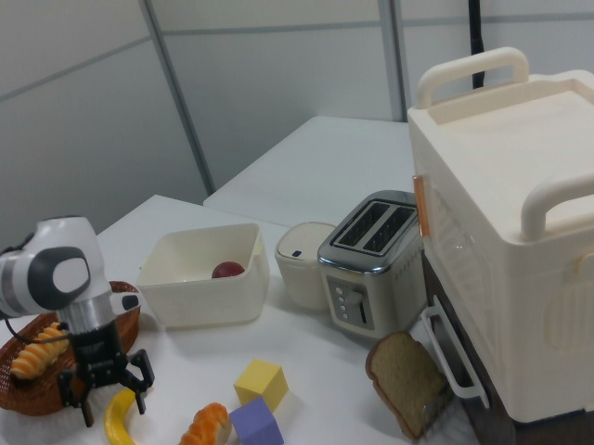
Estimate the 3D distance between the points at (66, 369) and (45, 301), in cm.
20.4
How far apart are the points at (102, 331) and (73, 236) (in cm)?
16.0
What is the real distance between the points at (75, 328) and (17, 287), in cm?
13.5
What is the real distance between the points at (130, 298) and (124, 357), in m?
0.097
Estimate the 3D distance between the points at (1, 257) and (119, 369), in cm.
26.0
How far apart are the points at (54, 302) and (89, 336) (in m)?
0.117
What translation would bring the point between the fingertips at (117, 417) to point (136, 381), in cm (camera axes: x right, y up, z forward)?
3.2, 6.0, 0.2
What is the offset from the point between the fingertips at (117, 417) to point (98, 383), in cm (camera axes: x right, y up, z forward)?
-2.3, 6.5, -2.4
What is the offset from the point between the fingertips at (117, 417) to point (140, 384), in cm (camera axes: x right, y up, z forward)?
4.2, 5.9, -1.0
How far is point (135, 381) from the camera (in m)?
0.951
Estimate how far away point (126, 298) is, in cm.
93.7
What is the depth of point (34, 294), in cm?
77.1
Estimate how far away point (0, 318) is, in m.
0.818
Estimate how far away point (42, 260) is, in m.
0.785
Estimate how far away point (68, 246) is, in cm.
84.3
